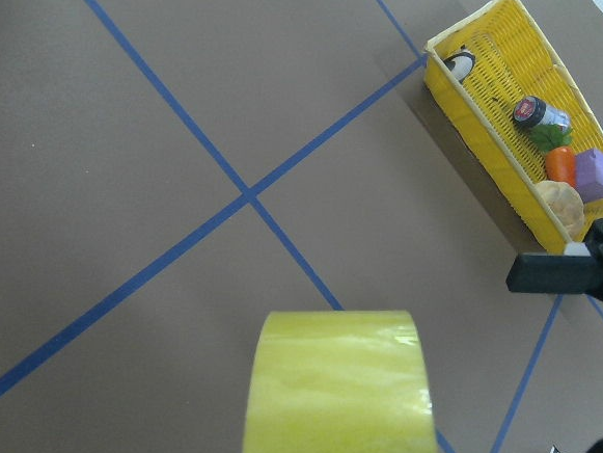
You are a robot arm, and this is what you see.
Pixel (x=456, y=376) lies at roughly 550 mm from the camera.
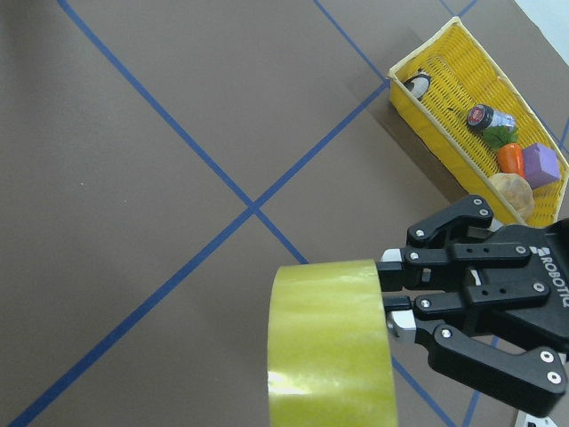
Pixel (x=109, y=177) lies at roughly 433 mm from the camera.
